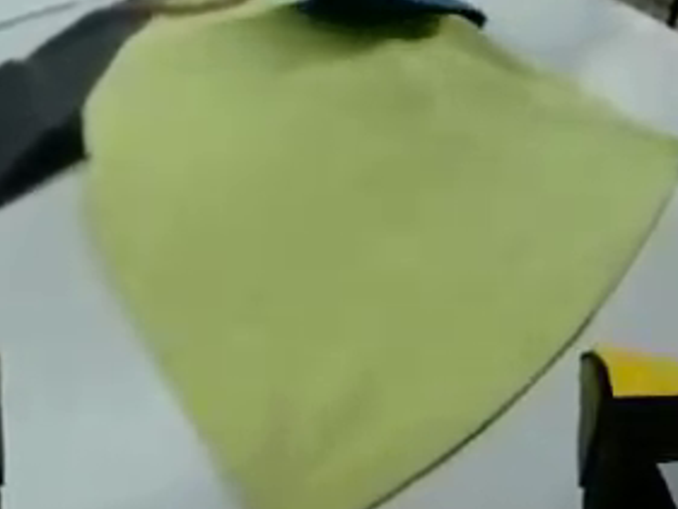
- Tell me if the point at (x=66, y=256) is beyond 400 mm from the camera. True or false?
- false
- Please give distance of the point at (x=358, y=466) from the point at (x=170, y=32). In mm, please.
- approx. 344 mm
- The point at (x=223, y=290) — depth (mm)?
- approx. 220 mm
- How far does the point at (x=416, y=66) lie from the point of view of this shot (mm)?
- approx. 362 mm
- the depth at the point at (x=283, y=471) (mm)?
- approx. 174 mm
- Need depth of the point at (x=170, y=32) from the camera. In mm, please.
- approx. 364 mm
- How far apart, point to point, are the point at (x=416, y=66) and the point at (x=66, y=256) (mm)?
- approx. 276 mm
